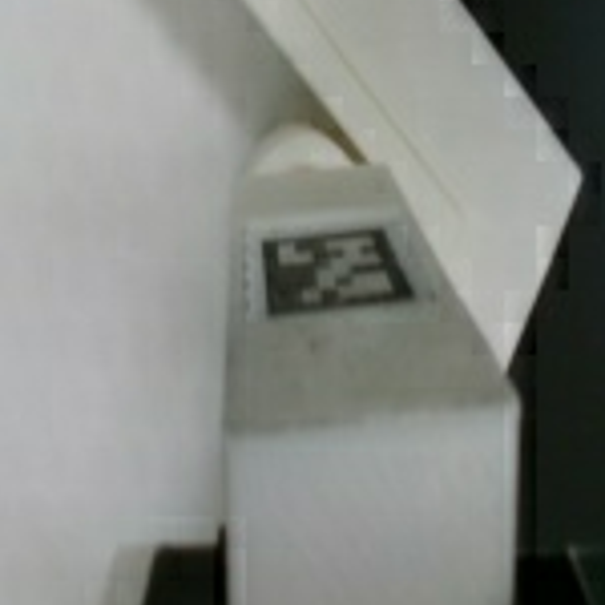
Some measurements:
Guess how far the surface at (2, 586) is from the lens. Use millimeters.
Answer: 166 mm
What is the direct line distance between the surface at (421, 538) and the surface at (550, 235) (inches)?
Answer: 3.5 in
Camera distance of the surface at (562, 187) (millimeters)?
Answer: 143 mm
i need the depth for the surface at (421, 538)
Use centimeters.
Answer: 6.9 cm
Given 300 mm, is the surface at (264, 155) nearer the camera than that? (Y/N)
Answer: Y
